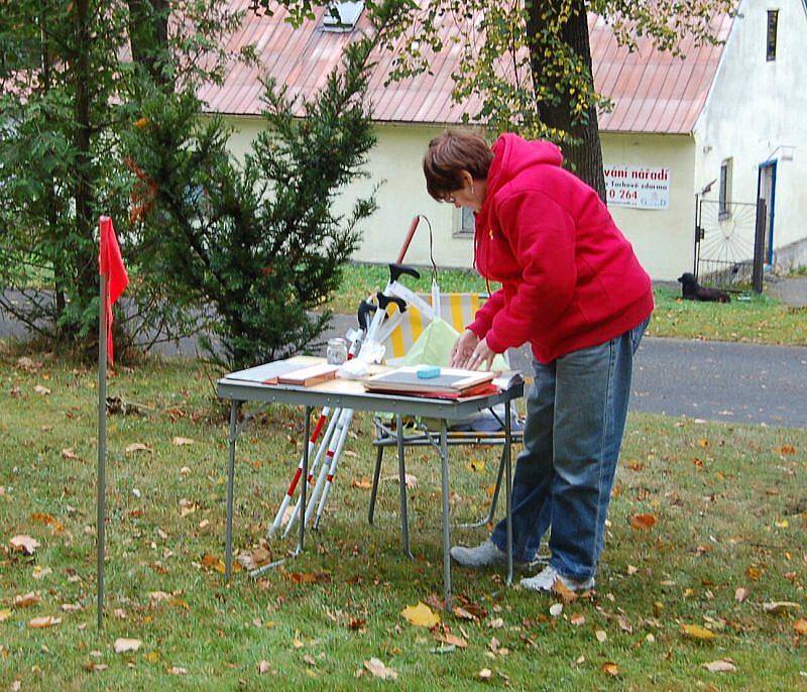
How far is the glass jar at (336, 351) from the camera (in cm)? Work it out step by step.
Opposite edges: (337, 337), (337, 365)
Actual span ≈ 11.8 cm
Apparent span = 365 - 337 = 28 px
Focal length ≈ 1210 px
Depth = focal length × actual span / apparent span = 1210 × 11.8 / 28 = 509.9 cm
